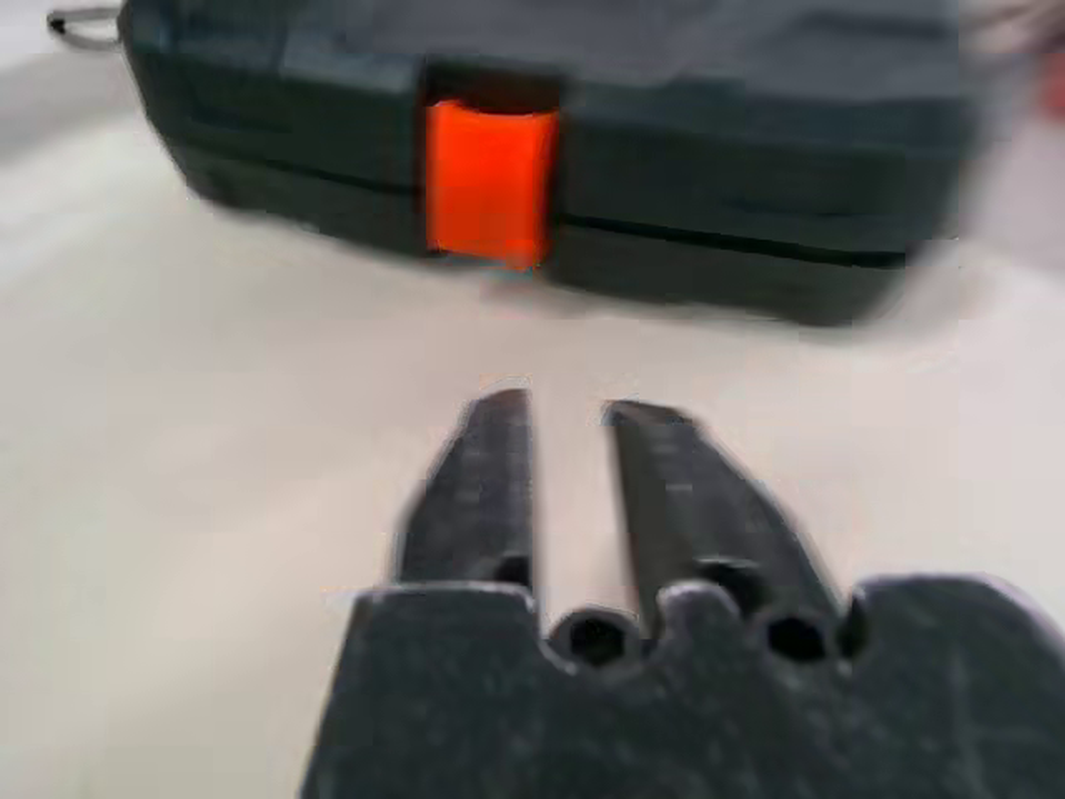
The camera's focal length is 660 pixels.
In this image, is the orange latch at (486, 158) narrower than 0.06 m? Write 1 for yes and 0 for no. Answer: 1
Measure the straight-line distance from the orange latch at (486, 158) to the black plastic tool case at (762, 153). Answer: 0.063 m
